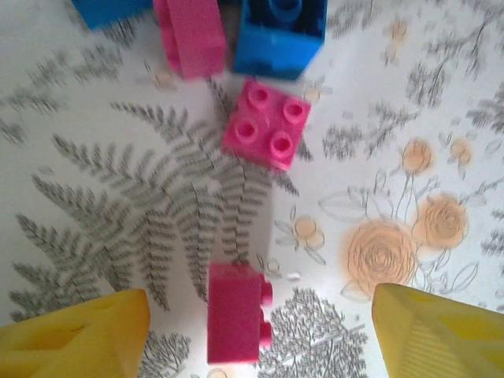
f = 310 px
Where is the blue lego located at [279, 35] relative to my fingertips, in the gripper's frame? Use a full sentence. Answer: In the end effector's own frame, reaching the blue lego located at [279, 35] takes a move of 0.7 centimetres right, 7.4 centimetres up and 5.5 centimetres forward.
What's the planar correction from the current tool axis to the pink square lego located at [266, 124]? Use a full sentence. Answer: The in-plane displacement from the gripper axis to the pink square lego located at [266, 124] amounts to 0.3 centimetres right and 3.9 centimetres up.
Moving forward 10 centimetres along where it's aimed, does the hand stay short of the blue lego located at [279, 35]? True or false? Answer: False
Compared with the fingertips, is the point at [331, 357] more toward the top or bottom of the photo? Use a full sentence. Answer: The point at [331, 357] is closer to the bottom edge than the fingertips.
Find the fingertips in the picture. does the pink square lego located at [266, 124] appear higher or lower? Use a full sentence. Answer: In the picture, the pink square lego located at [266, 124] appears higher than the fingertips.
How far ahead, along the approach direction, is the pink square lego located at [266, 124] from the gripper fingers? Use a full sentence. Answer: For the fingertips to be even with the pink square lego located at [266, 124], the arm must advance 6.1 centimetres.
